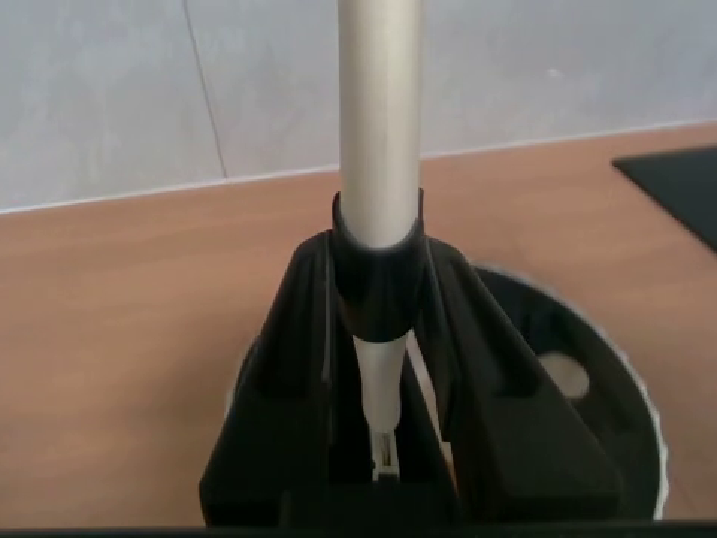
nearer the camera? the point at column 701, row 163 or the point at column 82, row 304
It's the point at column 82, row 304.
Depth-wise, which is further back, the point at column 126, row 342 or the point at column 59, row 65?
The point at column 59, row 65 is more distant.
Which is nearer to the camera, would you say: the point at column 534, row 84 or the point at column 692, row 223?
The point at column 692, row 223 is in front.
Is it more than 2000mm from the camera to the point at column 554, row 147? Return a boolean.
false
